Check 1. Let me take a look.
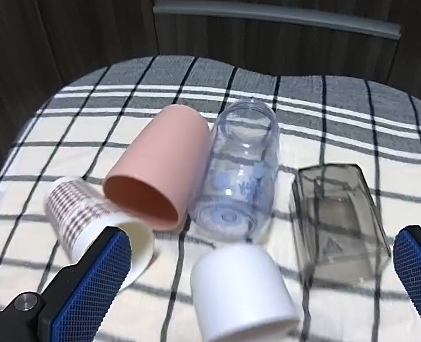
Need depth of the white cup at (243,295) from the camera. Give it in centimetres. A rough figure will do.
Approx. 20 centimeters.
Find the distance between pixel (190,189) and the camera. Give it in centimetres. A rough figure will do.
Approx. 28 centimeters.
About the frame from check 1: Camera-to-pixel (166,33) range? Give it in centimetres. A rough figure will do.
Approx. 80 centimeters.
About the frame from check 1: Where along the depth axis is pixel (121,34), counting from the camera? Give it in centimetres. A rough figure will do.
Approx. 84 centimeters.
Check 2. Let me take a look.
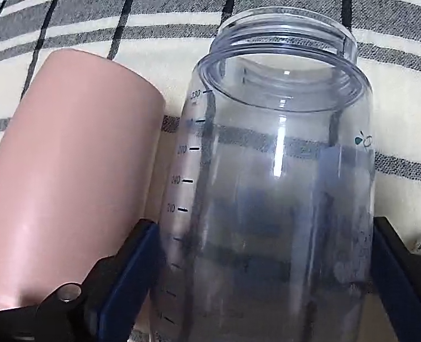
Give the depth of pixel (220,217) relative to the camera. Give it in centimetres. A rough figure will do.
Approx. 9 centimeters.
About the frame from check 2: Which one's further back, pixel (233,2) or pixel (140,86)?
Pixel (233,2).
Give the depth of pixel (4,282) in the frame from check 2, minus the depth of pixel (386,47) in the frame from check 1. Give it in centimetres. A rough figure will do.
-56 centimeters.
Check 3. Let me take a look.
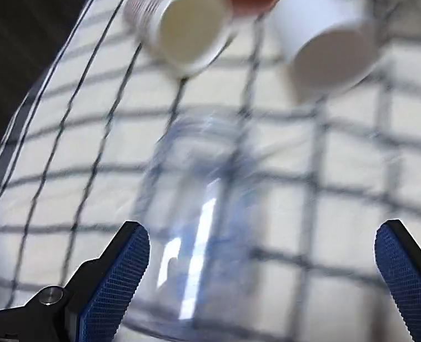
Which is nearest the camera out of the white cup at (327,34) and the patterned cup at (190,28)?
The white cup.
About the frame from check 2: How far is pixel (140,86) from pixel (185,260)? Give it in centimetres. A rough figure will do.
Approx. 6 centimeters.
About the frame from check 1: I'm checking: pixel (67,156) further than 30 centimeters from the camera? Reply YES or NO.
YES.
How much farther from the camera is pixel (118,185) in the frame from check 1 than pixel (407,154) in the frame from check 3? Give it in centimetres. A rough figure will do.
8 centimeters.
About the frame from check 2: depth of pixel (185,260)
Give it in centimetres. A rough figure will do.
Approx. 10 centimeters.
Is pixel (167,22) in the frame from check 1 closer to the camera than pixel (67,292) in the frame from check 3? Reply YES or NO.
NO.
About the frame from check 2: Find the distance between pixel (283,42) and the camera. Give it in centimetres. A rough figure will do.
Approx. 10 centimeters.
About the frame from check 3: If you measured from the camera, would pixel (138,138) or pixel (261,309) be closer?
Pixel (261,309).
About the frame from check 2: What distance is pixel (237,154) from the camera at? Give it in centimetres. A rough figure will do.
Approx. 9 centimeters.
